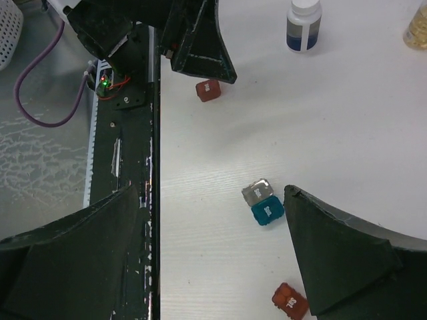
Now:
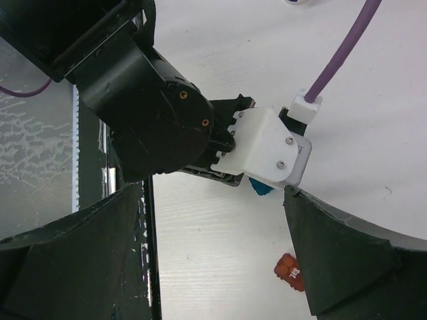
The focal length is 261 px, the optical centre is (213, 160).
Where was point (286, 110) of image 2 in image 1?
moved
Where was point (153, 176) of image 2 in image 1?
[161, 200]
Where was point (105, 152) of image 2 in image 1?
[116, 176]
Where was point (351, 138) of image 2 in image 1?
[346, 176]
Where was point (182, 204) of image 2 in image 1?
[187, 229]
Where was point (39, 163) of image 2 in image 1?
[53, 183]
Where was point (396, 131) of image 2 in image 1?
[388, 172]
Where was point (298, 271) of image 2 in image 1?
[295, 301]
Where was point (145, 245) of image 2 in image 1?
[149, 267]
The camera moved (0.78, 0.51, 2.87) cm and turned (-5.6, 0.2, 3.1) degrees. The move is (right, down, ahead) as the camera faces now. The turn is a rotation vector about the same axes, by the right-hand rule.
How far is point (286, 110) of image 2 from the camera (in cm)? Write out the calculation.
In image 1: it moved, so can't triangulate
Estimated depth: about 19.7 cm
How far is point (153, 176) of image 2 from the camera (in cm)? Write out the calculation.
In image 1: (161, 200)
Lens distortion: small
With the camera's turn undone = (161, 200) rotated by (5.6, -0.2, -3.1) degrees = (162, 177)
Shift in x = 162 - 153 = 9 px, too small to triangulate
Estimated depth: about 38.9 cm
